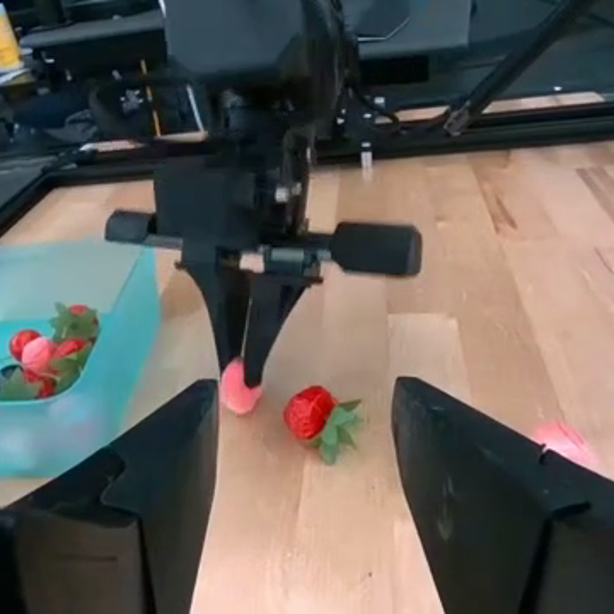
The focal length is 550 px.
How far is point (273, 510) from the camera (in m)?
0.282
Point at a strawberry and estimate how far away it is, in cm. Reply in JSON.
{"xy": [319, 418], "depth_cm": 30.6}
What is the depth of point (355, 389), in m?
0.348
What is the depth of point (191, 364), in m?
0.396
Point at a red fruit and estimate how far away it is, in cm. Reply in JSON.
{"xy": [28, 333], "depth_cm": 41.8}
